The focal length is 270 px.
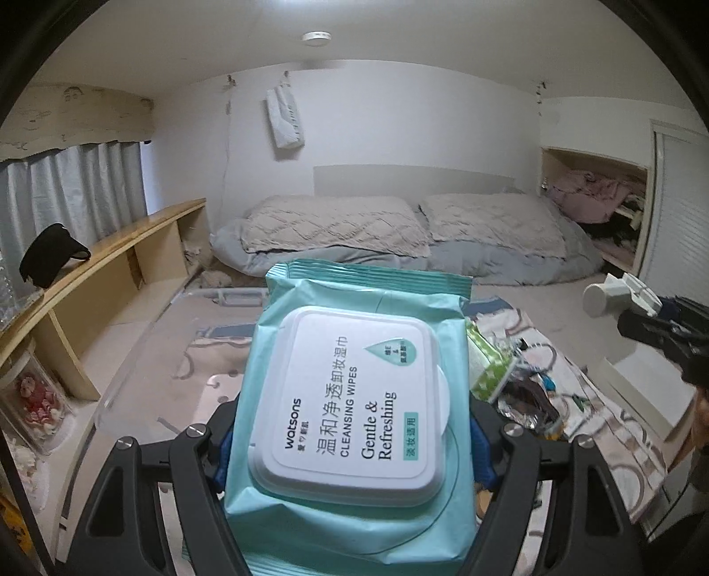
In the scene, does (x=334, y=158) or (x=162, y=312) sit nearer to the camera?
(x=162, y=312)

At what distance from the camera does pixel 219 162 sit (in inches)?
42.56

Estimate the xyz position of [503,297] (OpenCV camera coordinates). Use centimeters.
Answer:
(53.9, -2.1, 86.4)

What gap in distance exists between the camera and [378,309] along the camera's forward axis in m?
0.11

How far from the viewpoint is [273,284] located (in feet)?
0.39

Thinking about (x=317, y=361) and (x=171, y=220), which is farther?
(x=171, y=220)

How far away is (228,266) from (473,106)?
1451 mm

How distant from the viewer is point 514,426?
70 millimetres

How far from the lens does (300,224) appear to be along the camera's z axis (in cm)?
94.1

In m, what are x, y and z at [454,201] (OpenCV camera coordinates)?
(0.454, -0.451, 1.086)

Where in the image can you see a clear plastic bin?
[133,368]

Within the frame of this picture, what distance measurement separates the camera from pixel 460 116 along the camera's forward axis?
1.11 metres

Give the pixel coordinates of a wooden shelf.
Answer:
(111, 262)

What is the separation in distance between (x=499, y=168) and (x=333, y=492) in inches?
66.72

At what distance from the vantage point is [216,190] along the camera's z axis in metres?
1.15

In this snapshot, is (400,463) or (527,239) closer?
(400,463)

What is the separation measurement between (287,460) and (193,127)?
1.48 m

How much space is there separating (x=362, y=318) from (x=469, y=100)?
5.213ft

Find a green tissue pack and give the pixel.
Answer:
[488,359]

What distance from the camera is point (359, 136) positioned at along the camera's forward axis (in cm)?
112.8
